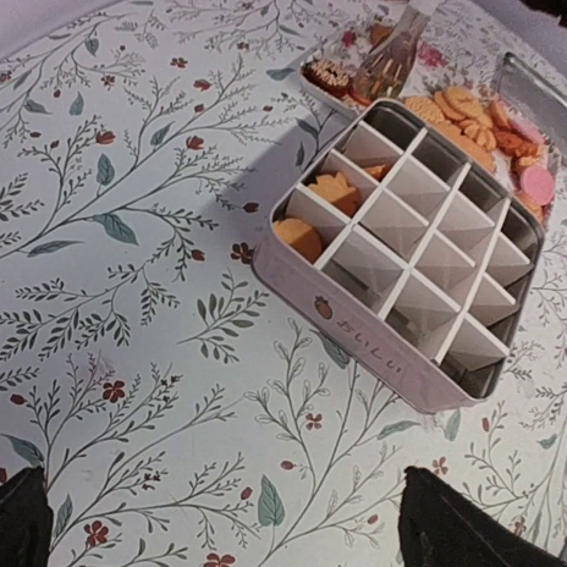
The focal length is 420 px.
the box located at x=416, y=288 lateral position vs fingertips (inches): right 4.8
TCP to the box located at x=416, y=288 along tool axis (inches): 6.3
